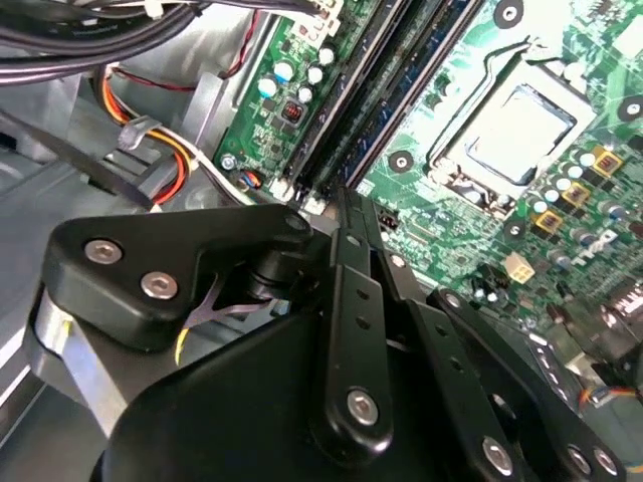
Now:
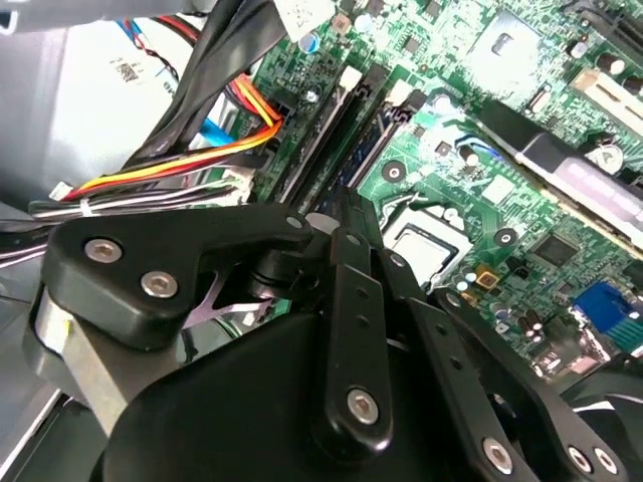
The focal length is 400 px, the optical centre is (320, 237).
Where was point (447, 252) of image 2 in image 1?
[563, 125]
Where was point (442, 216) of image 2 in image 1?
[562, 75]
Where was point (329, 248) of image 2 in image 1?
on the gripper
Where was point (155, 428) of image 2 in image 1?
on the gripper
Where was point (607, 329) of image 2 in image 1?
out of view
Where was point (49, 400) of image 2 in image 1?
hidden
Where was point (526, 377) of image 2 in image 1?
on the gripper
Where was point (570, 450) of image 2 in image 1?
on the gripper
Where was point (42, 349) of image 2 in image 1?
on the gripper
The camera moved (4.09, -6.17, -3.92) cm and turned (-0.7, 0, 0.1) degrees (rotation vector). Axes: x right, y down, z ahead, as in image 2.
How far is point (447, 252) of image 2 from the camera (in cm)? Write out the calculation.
Same point in image 1: (563, 125)
Lens distortion: small
With the camera's turn undone = (563, 125) rotated by (0.7, 0, -0.1) degrees = (564, 119)
Parallax in y = 119 − 252 = -133 px
Pixels from centre = 119 − 237 = -118 px
Depth = (focal length × move down − pixels from centre × move ahead) / parallax = (400 × (-6.17) − (-118) × (-3.92)) / (-133) = (-2468 − 462.56) / (-133) = -2930.56 / (-133) = 22.0 cm
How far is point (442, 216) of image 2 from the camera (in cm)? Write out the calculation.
Same point in image 1: (562, 75)
Lens distortion: small
With the camera's turn undone = (562, 75) rotated by (0.7, 0, -0.1) degrees = (563, 69)
Parallax in y = 69 − 216 = -147 px
Pixels from centre = 69 − 237 = -168 px
Depth = (focal length × move down − pixels from centre × move ahead) / parallax = (400 × (-6.17) − (-168) × (-3.92)) / (-147) = (-2468 − 658.56) / (-147) = -3126.56 / (-147) = 21.3 cm
